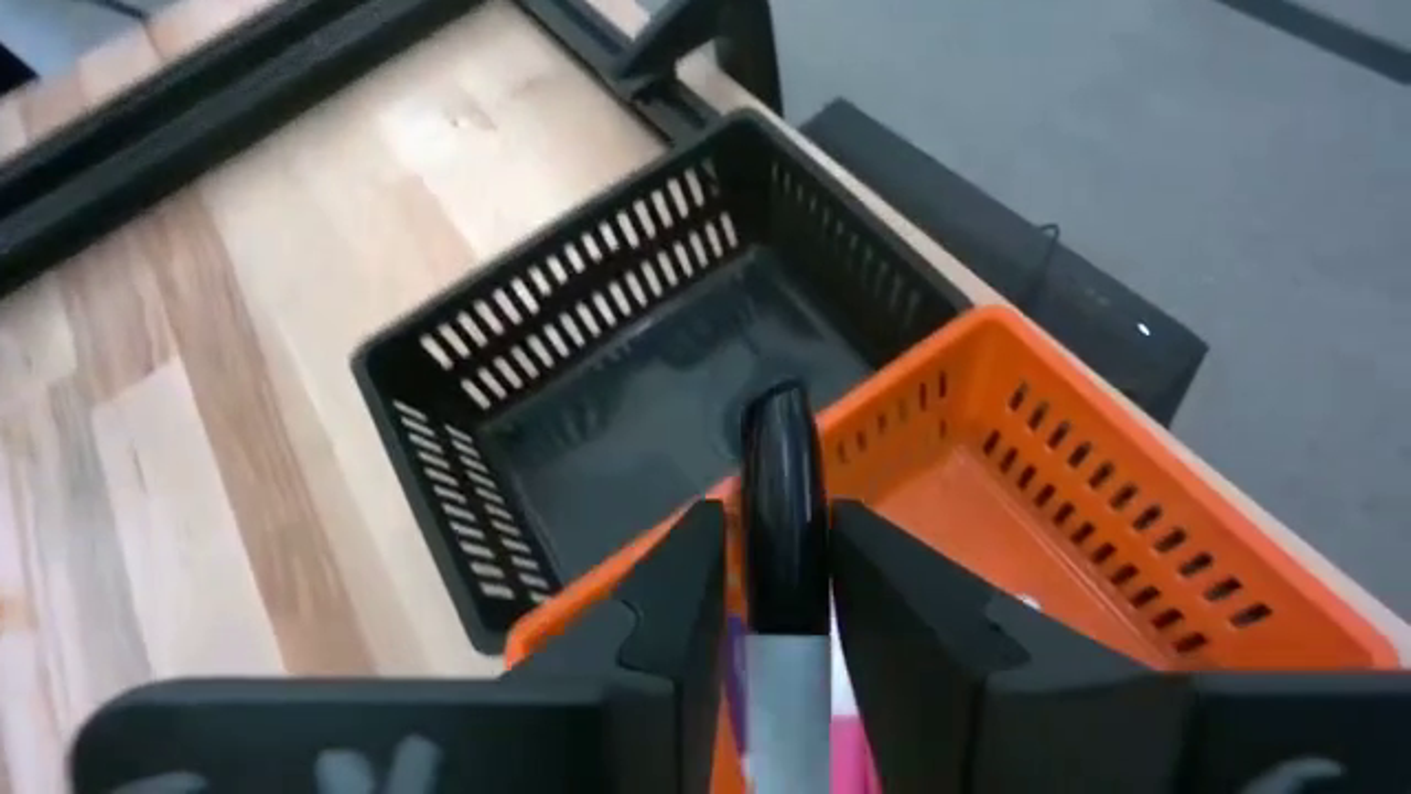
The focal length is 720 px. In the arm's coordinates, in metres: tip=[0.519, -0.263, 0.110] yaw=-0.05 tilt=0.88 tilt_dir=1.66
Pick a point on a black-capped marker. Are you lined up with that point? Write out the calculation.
Black-capped marker: pixel (777, 519)
Spot straight below the gripper: (776, 521)
Error right in the image ≈ 0.001 m
Error up in the image ≈ -0.004 m
Image right, in the arm's axes = (cos(yaw), sin(yaw)) = (cos(-0.05), sin(-0.05)) = (0.999, -0.050)
Image up, in the arm's axes = (-sin(yaw), cos(yaw)) = (0.050, 0.999)
Move = error right × image right + error up × image up = 0.001 × (0.999, -0.050) + (-0.004) × (0.050, 0.999) = (0.001, -0.004) m
Target = tip + move = (0.519, -0.263) + (0.001, -0.004) = (0.520, -0.267) m
Length of the move = √(0.001² + (-0.004)²) = 0.004 m
Lined up (within 0.02 m)? 0.004 < 0.02, so yes
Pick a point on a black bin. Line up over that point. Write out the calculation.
Black bin: pixel (572, 378)
Spot straight below the gripper: (776, 521)
Error right in the image ≈ -0.080 m
Error up in the image ≈ 0.099 m
Image right, in the arm's axes = (cos(yaw), sin(yaw)) = (cos(-0.05), sin(-0.05)) = (0.999, -0.050)
Image up, in the arm's axes = (-sin(yaw), cos(yaw)) = (0.050, 0.999)
Move = error right × image right + error up × image up = -0.080 × (0.999, -0.050) + 0.099 × (0.050, 0.999) = (-0.075, 0.103) m
Target = tip + move = (0.519, -0.263) + (-0.075, 0.103) = (0.444, -0.160) m
Length of the move = √((-0.075)² + 0.103²) = 0.127 m
Lined up before the move (within 0.02 m)? 0.127 ≥ 0.02, so no
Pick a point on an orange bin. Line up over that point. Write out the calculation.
Orange bin: pixel (1059, 508)
Spot straight below the gripper: (776, 521)
Error right in the image ≈ 0.072 m
Error up in the image ≈ 0.033 m
Image right, in the arm's axes = (cos(yaw), sin(yaw)) = (cos(-0.05), sin(-0.05)) = (0.999, -0.050)
Image up, in the arm's axes = (-sin(yaw), cos(yaw)) = (0.050, 0.999)
Move = error right × image right + error up × image up = 0.072 × (0.999, -0.050) + 0.033 × (0.050, 0.999) = (0.074, 0.029) m
Target = tip + move = (0.519, -0.263) + (0.074, 0.029) = (0.593, -0.234) m
Length of the move = √(0.074² + 0.029²) = 0.079 m
Lined up before the move (within 0.02 m)? 0.079 ≥ 0.02, so no
